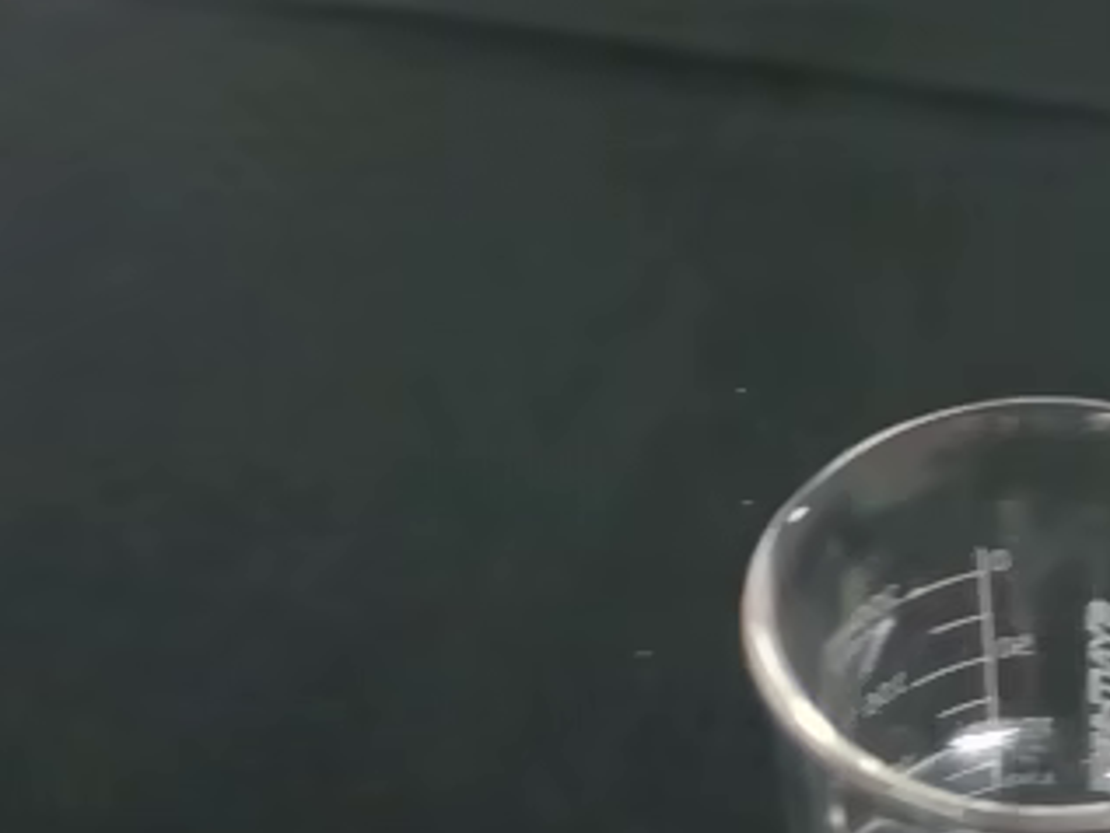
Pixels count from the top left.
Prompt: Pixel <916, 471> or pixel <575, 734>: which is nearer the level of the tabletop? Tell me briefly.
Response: It's pixel <575, 734>.

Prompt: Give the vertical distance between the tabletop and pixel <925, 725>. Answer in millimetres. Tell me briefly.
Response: Its height is 48 mm.

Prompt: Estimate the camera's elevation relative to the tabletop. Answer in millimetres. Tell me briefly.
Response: The camera is at 275 mm.

